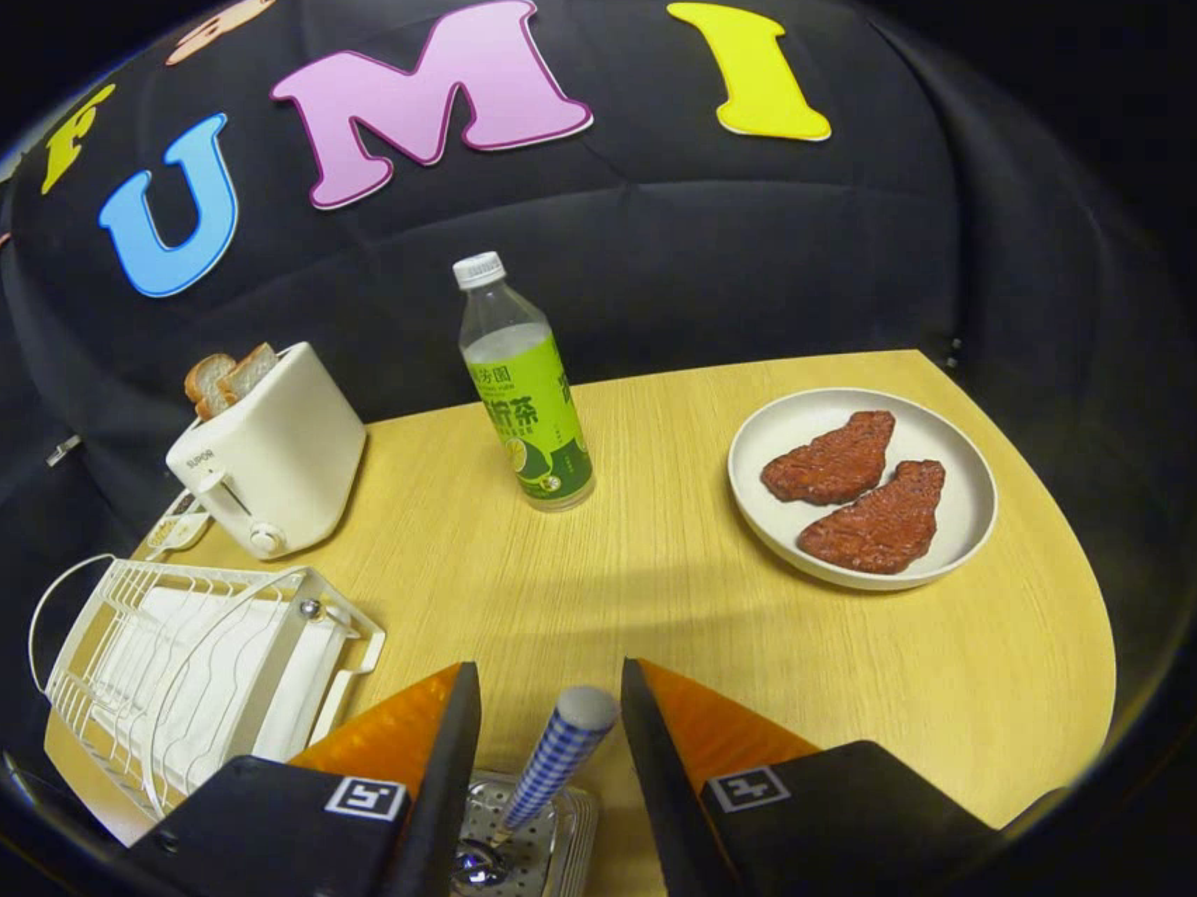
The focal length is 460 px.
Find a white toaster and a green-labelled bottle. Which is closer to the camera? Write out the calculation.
White toaster: at (271, 454), depth ≈ 33.6 cm
Green-labelled bottle: at (524, 399), depth ≈ 27.8 cm
Depths: 27.8 < 33.6
Answer: green-labelled bottle
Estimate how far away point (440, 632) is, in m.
0.290
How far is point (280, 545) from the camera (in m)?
0.373
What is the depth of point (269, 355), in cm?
41.9
